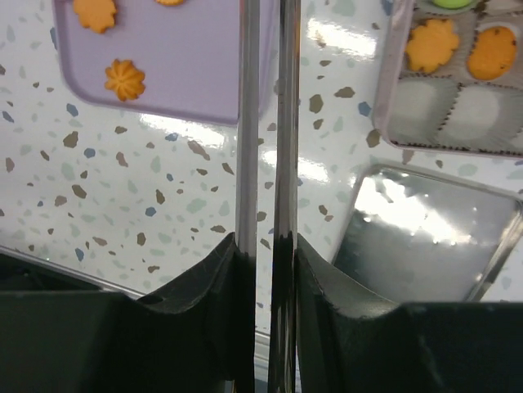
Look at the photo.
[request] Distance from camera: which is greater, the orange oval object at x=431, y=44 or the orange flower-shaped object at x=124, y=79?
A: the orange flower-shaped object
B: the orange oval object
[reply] A
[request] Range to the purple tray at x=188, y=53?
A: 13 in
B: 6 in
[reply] A
